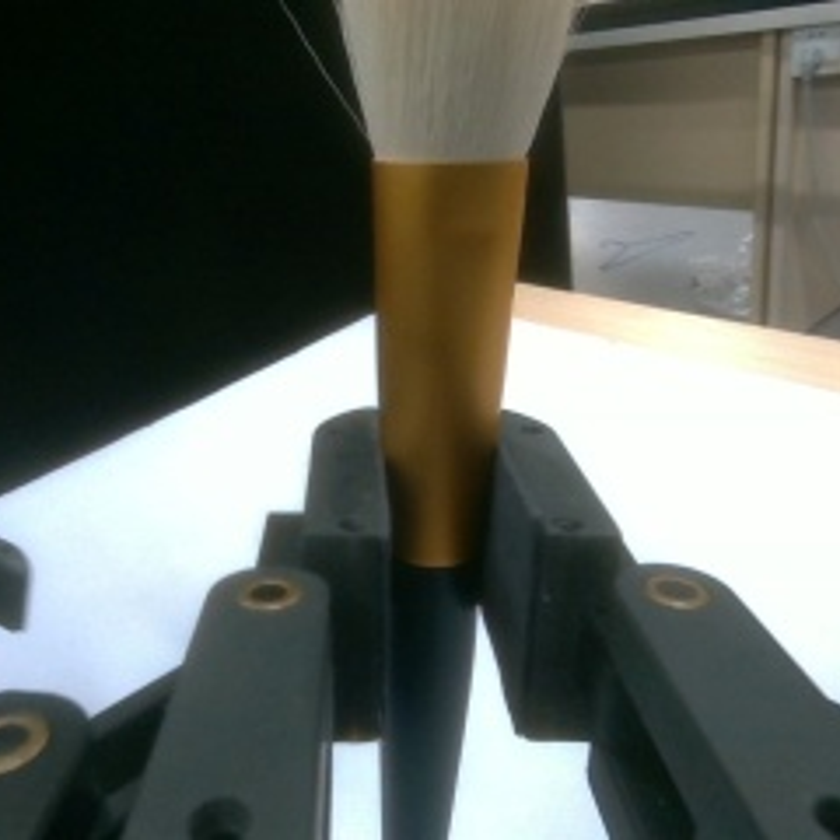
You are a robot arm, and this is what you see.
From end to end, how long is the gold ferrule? 1.9 in.
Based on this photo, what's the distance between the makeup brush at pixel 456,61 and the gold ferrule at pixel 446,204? 0.5 in.
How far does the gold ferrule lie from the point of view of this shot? 3.1 in.
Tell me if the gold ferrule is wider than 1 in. No.
